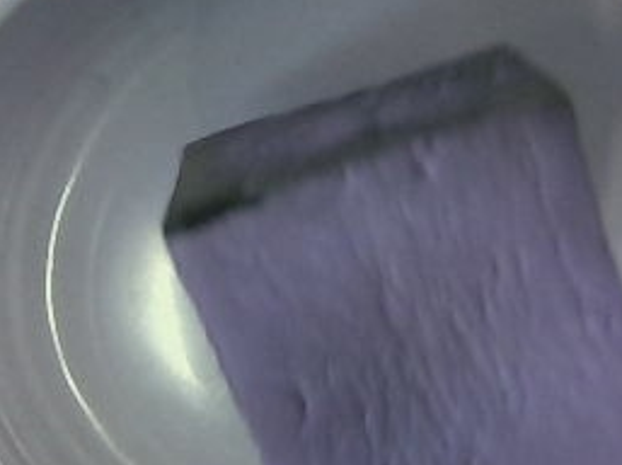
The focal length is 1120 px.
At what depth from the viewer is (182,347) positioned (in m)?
0.237

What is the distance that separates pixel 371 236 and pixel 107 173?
72 millimetres

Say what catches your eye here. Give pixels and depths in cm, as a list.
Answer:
- lavender plate [20, 400]: 23.3 cm
- purple block [429, 301]: 17.1 cm

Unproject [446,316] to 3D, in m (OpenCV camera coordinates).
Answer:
(0.021, 0.013, 0.173)

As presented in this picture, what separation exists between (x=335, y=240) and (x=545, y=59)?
0.070 meters

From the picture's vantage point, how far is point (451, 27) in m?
0.211

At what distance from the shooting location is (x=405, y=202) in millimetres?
164

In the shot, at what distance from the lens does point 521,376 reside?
179 millimetres

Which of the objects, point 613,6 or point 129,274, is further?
point 129,274

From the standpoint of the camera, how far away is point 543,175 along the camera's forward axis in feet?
0.537

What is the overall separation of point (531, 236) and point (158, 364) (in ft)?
0.330

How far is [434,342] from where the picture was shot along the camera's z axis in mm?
175

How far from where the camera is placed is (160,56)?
0.678ft

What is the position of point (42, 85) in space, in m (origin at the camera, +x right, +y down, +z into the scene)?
(-0.049, -0.027, 0.200)

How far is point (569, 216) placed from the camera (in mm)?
167

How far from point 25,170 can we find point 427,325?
85 mm

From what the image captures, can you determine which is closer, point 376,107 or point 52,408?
point 376,107

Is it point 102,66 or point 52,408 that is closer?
point 102,66
